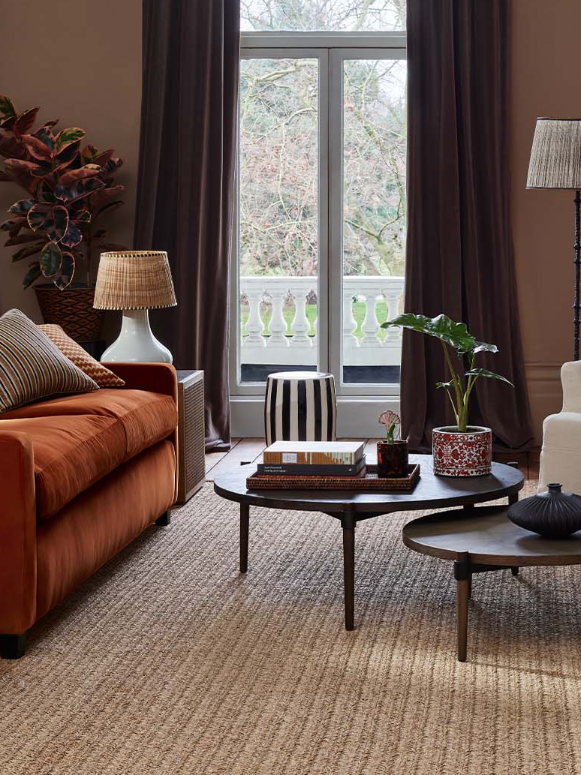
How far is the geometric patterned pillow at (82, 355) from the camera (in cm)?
436.7
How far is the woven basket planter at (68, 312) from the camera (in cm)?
560.5
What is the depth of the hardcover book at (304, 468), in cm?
334.6
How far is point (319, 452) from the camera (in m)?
3.38
